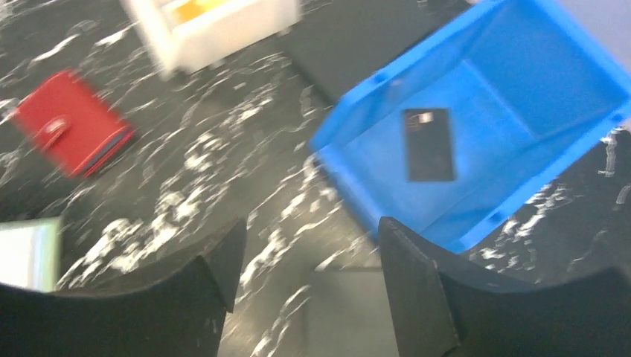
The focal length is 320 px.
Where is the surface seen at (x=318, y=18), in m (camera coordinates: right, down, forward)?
(0.003, -0.188, 0.369)

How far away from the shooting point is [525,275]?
0.340 metres

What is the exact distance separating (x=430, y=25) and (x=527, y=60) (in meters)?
0.114

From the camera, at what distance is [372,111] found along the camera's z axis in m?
0.322

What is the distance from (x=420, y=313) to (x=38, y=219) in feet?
1.363

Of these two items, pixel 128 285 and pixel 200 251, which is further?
pixel 200 251

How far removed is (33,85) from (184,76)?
0.178 m

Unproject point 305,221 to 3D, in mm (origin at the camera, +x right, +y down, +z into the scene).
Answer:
(-11, 42, 348)

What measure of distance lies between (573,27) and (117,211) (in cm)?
47.3

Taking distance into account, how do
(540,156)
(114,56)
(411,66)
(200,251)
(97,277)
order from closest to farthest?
(200,251), (411,66), (540,156), (97,277), (114,56)

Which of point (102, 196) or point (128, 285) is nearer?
point (128, 285)

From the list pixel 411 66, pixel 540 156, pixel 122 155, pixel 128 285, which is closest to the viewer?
pixel 128 285

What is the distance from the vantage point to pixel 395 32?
36.8 cm

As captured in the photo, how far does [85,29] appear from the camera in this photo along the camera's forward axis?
39.0cm

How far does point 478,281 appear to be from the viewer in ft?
0.229

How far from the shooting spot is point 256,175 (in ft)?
1.172

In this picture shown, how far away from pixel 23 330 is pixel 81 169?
0.367 metres

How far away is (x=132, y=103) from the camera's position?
0.372 metres

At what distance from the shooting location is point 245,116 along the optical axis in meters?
0.371

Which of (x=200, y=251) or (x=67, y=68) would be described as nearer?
(x=200, y=251)

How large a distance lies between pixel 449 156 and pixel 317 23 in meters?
0.213

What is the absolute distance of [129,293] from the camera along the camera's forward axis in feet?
0.197

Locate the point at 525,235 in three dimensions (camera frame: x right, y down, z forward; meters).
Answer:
(0.229, 0.058, 0.348)
